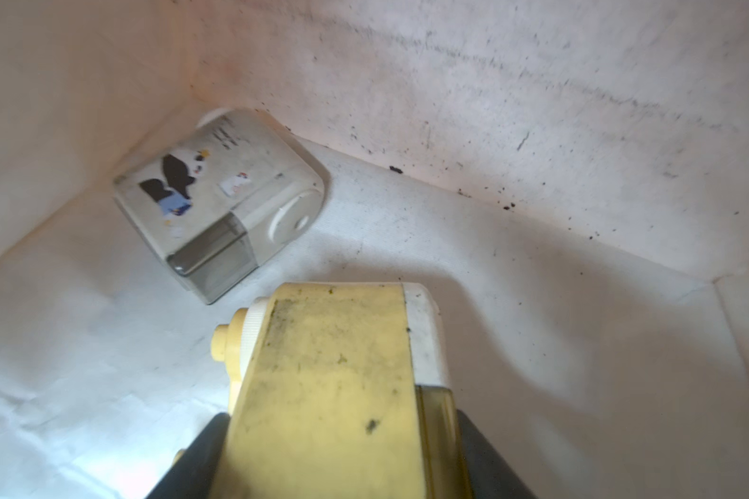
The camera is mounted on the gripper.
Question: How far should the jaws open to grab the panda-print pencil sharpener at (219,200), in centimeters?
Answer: 7.8 cm.

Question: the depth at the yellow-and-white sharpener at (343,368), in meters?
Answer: 0.085 m.

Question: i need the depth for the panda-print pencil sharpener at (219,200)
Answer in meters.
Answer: 0.142 m.

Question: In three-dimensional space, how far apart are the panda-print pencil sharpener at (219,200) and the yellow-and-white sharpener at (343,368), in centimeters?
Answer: 9.3 cm.

